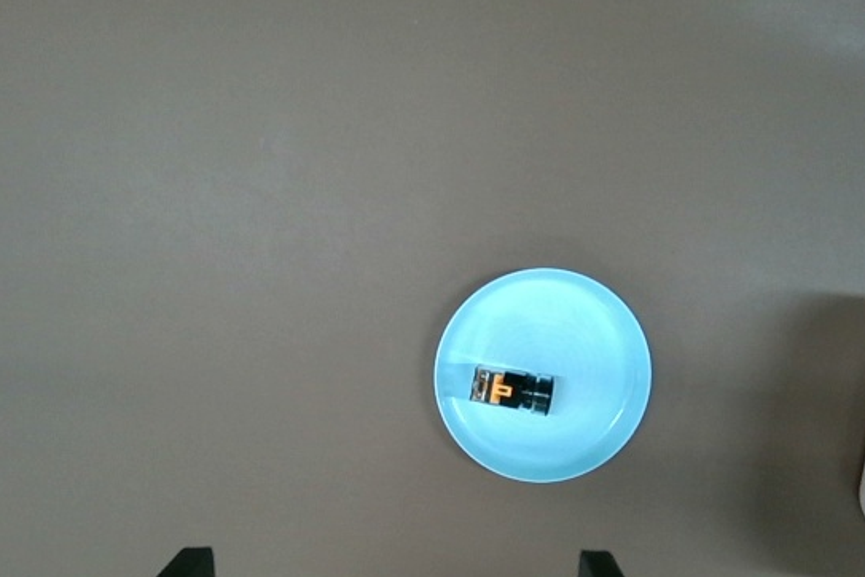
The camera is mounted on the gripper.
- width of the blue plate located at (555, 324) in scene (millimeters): 186
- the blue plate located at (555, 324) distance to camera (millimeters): 542
